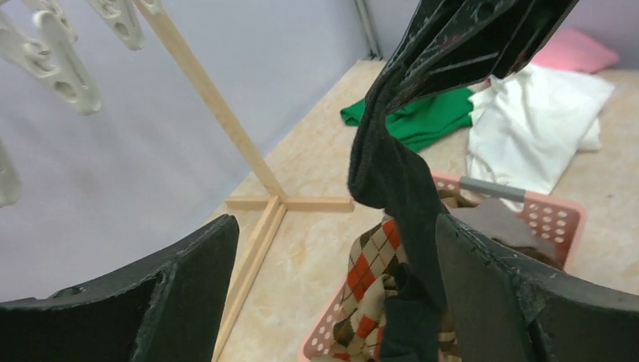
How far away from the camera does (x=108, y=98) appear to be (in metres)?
0.60

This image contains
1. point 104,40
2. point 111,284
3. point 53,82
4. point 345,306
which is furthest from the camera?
point 104,40

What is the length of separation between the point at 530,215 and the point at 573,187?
0.12 metres

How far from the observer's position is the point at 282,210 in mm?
659

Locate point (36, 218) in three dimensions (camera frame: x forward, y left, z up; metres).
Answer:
(0.577, 0.437, -0.058)

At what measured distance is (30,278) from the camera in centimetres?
58.9

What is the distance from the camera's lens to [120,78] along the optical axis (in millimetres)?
611

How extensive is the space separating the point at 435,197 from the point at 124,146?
0.58 metres

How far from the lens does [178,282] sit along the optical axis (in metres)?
0.10

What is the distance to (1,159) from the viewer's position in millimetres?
155

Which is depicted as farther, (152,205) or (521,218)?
(152,205)

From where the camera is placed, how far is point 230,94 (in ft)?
2.47

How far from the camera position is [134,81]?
625 millimetres

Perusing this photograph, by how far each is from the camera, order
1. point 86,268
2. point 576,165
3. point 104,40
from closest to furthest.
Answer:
point 576,165, point 104,40, point 86,268

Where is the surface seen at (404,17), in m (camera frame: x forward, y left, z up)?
(0.883, -0.212, 0.405)

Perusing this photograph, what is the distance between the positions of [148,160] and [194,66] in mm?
272

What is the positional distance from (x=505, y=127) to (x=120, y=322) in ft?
1.94

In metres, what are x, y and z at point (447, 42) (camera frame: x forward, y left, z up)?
(0.183, -0.066, 0.071)

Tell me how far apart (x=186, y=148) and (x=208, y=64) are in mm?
168

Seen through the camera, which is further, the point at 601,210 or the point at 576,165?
the point at 576,165

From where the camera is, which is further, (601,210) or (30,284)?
(30,284)

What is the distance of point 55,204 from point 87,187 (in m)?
0.05

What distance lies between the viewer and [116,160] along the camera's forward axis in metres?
0.64
